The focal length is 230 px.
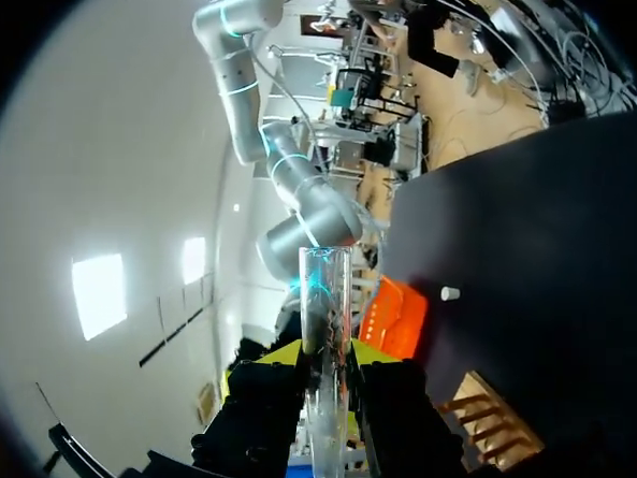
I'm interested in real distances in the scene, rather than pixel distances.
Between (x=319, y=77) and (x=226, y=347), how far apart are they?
6532 mm

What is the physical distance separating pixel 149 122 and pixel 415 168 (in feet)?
8.431

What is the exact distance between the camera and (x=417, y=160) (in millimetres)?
1905

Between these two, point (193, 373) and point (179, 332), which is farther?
point (193, 373)

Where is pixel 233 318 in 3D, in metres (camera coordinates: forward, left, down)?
(4.604, 1.899, 1.737)

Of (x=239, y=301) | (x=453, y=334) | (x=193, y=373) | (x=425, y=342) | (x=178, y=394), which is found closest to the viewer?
(x=453, y=334)

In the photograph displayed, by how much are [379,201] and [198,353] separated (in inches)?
147.89

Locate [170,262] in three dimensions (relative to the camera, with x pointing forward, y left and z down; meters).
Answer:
(2.301, 1.771, 0.248)

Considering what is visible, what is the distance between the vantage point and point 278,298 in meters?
5.283

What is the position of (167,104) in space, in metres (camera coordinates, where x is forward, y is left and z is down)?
(1.669, 1.566, -1.429)

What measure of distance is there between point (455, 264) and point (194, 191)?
315.7 centimetres

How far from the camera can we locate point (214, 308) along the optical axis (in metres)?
3.635

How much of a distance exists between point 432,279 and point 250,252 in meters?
5.089

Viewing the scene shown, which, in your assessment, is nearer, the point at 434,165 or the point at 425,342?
the point at 425,342

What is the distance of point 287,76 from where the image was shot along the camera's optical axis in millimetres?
4660

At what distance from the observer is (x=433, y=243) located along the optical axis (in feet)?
1.389

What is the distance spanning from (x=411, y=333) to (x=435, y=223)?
0.744ft

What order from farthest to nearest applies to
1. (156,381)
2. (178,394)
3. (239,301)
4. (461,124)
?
(239,301)
(178,394)
(156,381)
(461,124)

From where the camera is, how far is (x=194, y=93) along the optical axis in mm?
2103

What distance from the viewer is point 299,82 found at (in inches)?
186.00

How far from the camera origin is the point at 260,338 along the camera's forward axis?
5.323m

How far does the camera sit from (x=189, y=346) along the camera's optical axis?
2.710 m

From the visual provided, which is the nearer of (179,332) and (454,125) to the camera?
(454,125)
